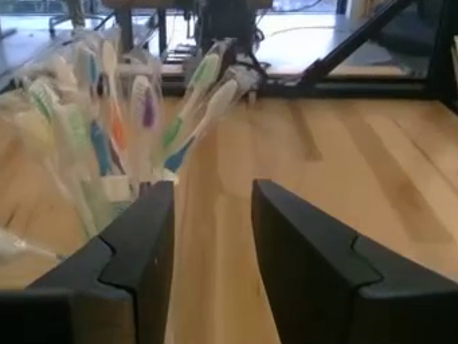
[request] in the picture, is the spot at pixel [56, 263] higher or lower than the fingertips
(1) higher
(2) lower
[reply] (2)
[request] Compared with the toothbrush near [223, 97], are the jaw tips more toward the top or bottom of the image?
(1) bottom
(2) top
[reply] (1)
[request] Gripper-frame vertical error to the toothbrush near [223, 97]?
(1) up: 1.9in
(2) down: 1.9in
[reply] (2)
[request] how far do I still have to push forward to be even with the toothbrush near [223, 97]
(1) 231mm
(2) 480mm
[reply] (1)
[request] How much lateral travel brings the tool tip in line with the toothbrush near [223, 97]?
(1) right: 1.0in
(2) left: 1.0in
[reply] (1)
